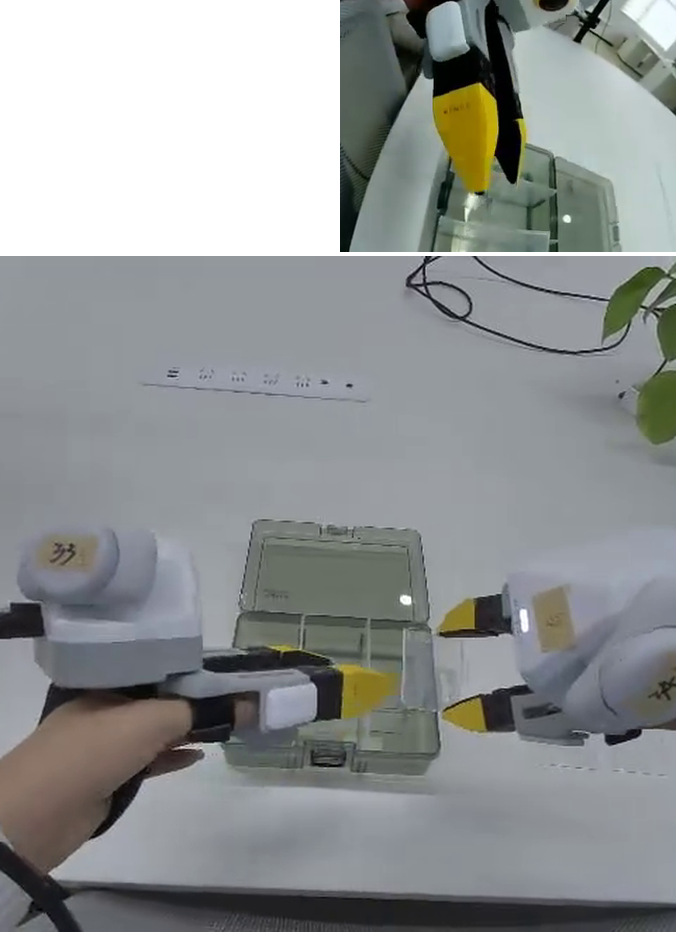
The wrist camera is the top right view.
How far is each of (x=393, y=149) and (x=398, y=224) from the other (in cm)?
8.9

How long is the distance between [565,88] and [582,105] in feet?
0.183

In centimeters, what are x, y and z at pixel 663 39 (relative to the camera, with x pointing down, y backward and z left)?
(-222.1, -383.8, -344.5)

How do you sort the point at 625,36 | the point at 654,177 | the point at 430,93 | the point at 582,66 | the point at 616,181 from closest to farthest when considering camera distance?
the point at 430,93 < the point at 616,181 < the point at 654,177 < the point at 582,66 < the point at 625,36

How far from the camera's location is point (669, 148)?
23.69 inches

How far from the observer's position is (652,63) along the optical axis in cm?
382.1

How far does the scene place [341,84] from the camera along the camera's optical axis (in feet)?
0.629

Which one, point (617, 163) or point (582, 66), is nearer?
point (617, 163)

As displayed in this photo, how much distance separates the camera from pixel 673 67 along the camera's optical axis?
113.64 inches

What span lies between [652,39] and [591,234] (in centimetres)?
533.3

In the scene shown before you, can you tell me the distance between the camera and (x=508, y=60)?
0.178 meters

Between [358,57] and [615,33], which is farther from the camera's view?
[615,33]

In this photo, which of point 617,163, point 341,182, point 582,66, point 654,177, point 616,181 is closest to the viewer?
point 341,182

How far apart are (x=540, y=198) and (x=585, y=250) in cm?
8.6

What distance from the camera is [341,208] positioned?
0.643 ft

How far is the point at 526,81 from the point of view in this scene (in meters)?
0.430

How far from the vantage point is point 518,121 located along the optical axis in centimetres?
19.1

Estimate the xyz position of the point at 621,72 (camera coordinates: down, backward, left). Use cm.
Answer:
(-24.9, -82.8, -47.0)

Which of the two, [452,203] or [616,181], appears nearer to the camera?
[452,203]

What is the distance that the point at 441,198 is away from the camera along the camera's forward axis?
179mm

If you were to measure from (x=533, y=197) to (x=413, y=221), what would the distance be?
0.131 m

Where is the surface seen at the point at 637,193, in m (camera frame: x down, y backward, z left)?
(0.118, -0.367, -0.260)

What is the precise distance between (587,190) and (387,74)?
1.008ft
